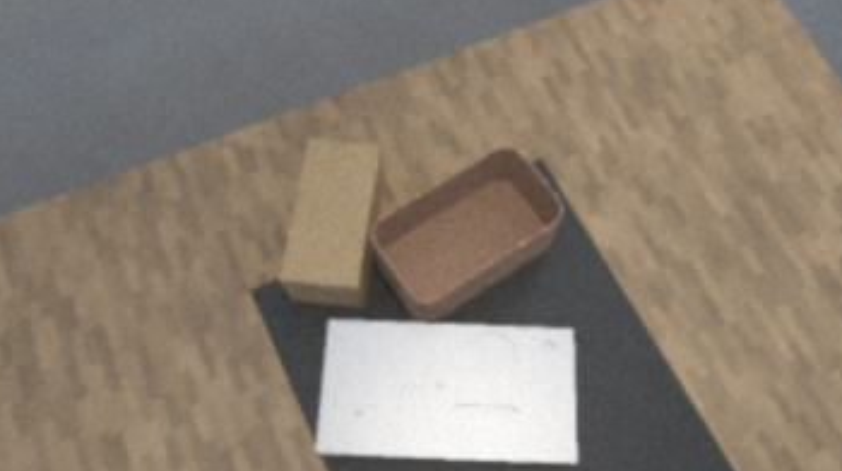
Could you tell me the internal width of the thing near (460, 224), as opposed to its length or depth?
8.7cm
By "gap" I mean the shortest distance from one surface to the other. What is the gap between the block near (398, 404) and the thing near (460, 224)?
0.7cm
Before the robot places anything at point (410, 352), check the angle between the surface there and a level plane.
0 deg
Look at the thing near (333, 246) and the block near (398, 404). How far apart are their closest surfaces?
1.9cm
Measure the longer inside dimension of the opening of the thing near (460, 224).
15.6cm
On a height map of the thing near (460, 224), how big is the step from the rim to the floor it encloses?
6.7cm
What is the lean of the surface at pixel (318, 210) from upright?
90 deg
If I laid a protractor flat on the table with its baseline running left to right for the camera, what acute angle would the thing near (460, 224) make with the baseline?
33 deg
